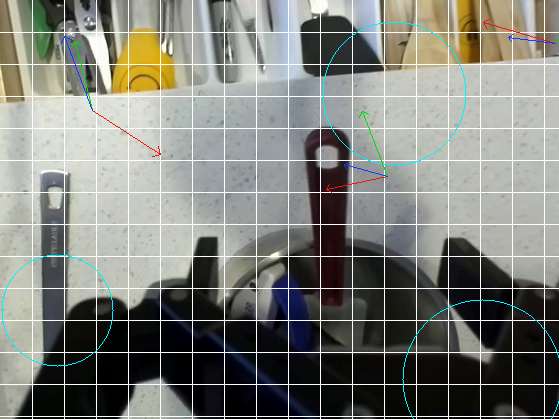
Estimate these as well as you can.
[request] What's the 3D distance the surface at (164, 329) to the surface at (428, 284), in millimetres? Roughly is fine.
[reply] Straight line: 215 mm.
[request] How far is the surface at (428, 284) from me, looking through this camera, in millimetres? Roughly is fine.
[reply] It's about 282 mm away.
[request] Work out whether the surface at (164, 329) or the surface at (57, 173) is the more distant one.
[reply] The surface at (57, 173) is the more distant one.
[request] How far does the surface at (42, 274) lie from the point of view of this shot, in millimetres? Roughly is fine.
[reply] Roughly 319 mm from the viewpoint.
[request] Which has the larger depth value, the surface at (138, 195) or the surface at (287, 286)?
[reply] The surface at (138, 195), I'd say.
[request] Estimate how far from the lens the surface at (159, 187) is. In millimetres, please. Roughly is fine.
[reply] About 334 mm from the camera.
